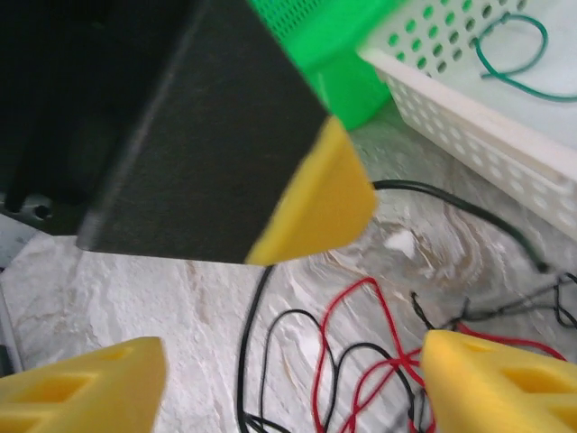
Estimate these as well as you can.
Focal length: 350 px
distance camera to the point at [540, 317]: 17.7 cm
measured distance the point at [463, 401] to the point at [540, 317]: 13.8 cm
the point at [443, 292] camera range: 20.6 cm
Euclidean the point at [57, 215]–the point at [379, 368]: 18.4 cm
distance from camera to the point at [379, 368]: 20.1 cm
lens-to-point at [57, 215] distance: 7.3 cm
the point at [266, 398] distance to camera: 22.4 cm
